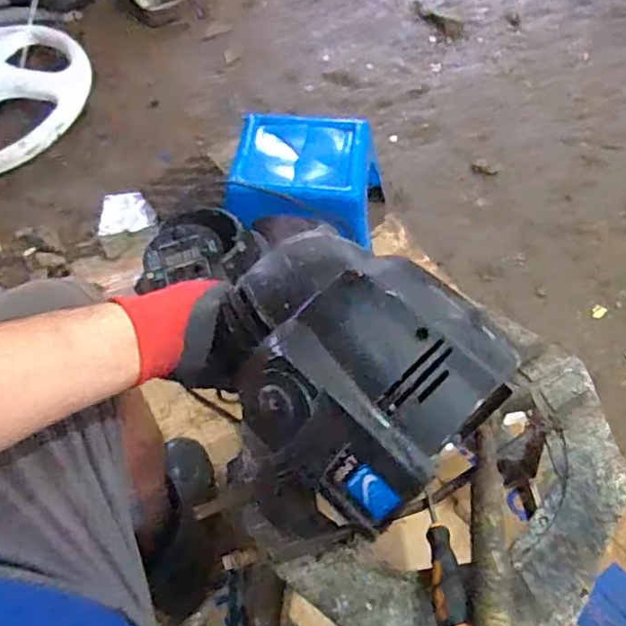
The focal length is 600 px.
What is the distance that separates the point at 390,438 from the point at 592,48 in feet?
5.30

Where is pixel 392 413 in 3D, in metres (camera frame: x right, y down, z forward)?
(0.060, 0.076, 0.432)

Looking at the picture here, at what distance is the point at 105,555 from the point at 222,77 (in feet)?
4.49

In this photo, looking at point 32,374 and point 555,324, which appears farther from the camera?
point 555,324

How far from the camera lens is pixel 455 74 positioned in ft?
5.21

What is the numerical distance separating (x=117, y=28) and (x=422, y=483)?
1675 mm

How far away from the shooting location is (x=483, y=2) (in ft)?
5.75

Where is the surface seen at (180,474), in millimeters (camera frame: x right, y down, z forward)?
(-192, 242, 893)

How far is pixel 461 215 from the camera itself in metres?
1.32

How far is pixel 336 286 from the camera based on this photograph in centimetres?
48.1

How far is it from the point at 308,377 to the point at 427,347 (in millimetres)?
92

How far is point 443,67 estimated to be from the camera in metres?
1.60

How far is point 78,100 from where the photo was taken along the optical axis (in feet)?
4.74

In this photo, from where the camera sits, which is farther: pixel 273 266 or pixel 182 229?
pixel 182 229

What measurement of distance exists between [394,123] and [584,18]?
0.72 metres

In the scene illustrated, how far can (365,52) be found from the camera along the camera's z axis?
5.354 ft

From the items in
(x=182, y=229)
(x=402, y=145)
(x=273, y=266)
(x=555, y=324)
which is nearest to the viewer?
(x=273, y=266)

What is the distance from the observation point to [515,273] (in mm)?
1206

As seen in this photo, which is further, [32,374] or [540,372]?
[540,372]

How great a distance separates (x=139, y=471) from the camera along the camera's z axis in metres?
0.63

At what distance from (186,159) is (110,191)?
0.576 ft

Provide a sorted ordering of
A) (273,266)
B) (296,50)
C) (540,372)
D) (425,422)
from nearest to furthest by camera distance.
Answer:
(425,422)
(273,266)
(540,372)
(296,50)

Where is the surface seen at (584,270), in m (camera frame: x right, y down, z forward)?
(0.575, -0.088, 1.209)
